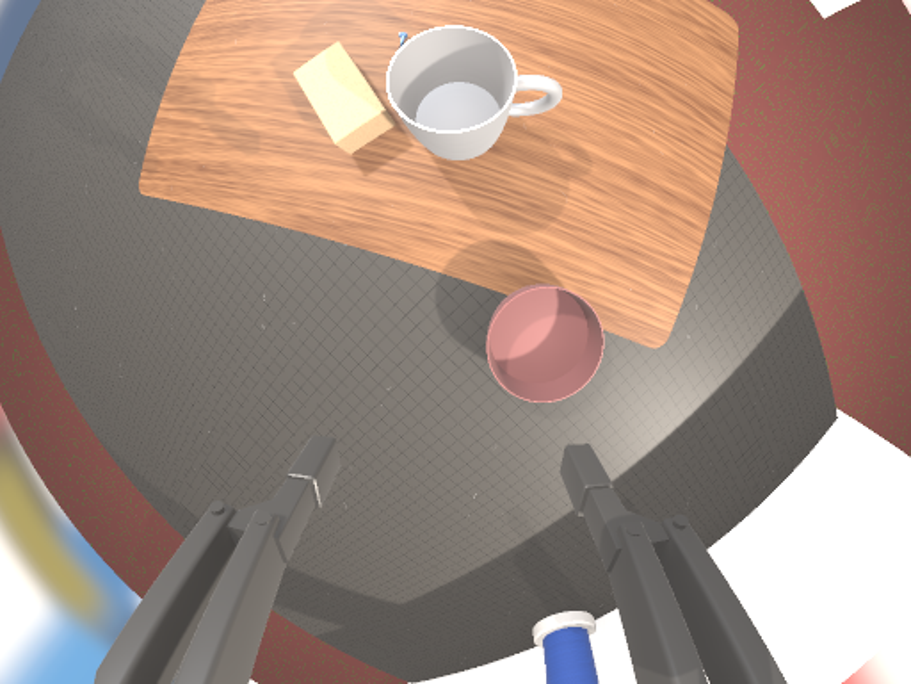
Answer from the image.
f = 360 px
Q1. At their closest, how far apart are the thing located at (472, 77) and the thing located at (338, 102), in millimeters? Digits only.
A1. 12

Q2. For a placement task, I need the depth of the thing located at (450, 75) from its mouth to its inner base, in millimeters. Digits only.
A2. 74

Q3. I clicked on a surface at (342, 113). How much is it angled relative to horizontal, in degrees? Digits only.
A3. 0

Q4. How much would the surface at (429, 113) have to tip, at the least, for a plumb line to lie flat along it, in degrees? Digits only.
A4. 89

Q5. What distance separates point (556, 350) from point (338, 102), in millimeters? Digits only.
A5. 248

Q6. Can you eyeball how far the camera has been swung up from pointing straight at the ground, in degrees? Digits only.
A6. 16

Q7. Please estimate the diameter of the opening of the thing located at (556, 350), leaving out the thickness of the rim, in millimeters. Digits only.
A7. 82

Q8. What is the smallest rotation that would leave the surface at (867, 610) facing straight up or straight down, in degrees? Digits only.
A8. 90

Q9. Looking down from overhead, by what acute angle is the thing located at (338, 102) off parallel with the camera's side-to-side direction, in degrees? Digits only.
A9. 60

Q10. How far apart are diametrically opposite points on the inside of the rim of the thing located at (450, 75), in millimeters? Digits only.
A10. 70

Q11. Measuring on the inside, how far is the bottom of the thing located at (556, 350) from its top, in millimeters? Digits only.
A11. 31

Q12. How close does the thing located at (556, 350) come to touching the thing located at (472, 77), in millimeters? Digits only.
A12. 100

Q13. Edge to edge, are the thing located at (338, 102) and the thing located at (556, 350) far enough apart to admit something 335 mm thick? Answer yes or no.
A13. no

